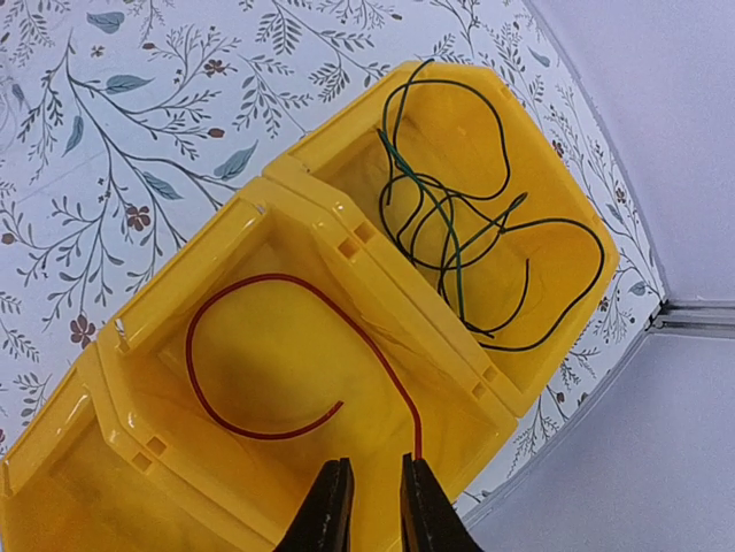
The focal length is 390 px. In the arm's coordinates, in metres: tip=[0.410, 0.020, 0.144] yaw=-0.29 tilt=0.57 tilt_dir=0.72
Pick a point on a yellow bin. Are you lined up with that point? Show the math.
Yellow bin: pixel (335, 167)
Going straight down, the gripper lands at: (298, 372)
Gap right in the picture ≈ 0.018 m
Gap up in the picture ≈ 0.113 m
Picture right, in the arm's axes = (cos(yaw), sin(yaw)) = (cos(-0.29), sin(-0.29)) = (0.958, -0.286)
Picture up, in the arm's axes = (-sin(yaw), cos(yaw)) = (0.286, 0.958)
Move = gap right × picture right + gap up × picture up = 0.018 × (0.958, -0.286) + 0.113 × (0.286, 0.958) = (0.050, 0.103) m
Target = tip + move = (0.410, 0.020) + (0.050, 0.103) = (0.460, 0.123) m
Length of the move = √(0.050² + 0.103²) = 0.114 m
Lined up (within 0.02 m)? 0.114 ≥ 0.02, so no
